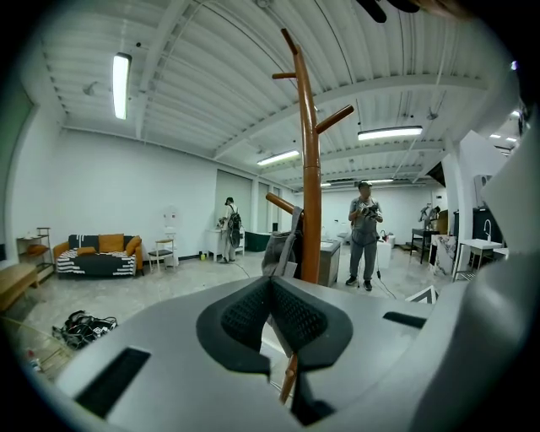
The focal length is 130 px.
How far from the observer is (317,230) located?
0.249 meters

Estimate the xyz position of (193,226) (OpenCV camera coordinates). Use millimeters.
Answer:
(-2328, 345, 3505)

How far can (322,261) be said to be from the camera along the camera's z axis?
66.38 inches

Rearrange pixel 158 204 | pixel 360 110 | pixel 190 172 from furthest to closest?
pixel 190 172 > pixel 158 204 > pixel 360 110

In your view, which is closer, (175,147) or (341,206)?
(175,147)

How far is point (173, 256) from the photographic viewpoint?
7.834ft

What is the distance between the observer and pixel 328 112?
78.01 inches

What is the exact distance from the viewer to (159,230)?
2741mm

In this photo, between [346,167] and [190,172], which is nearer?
[190,172]

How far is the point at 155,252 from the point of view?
2.063m

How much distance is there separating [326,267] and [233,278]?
194.7 cm

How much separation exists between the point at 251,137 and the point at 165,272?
370.0 cm

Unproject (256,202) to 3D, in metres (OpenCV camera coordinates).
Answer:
(-0.673, -0.554, 5.728)

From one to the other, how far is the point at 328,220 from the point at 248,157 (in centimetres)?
461.4

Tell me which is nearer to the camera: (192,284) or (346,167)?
(192,284)

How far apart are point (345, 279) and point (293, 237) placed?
110.75 inches

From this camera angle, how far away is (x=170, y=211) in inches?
115.44

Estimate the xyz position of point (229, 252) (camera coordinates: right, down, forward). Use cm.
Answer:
(-120.8, 108.8, 351.2)

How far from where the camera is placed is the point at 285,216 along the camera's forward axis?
7086mm

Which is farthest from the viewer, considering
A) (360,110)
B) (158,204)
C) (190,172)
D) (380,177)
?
(380,177)

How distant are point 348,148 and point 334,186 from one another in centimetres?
245.8

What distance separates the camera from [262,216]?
6.287 m

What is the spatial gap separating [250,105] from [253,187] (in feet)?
12.472
